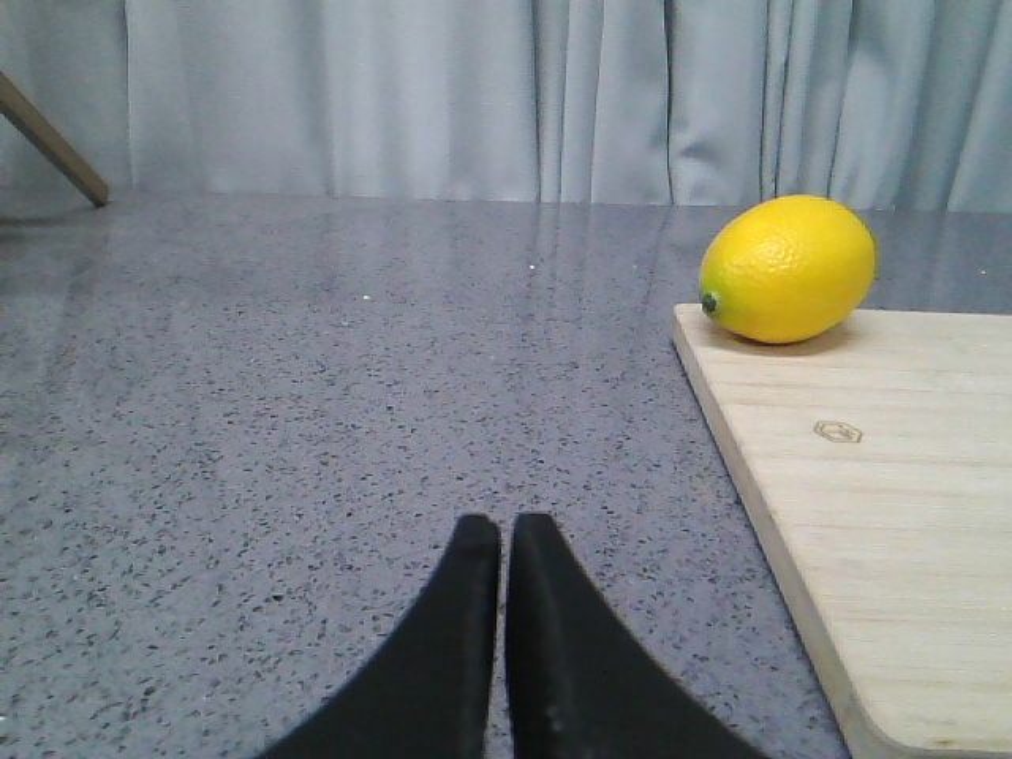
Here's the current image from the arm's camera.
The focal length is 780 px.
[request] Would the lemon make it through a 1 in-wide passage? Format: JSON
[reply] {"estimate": false}
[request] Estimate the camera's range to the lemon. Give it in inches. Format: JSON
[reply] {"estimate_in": 13.3}
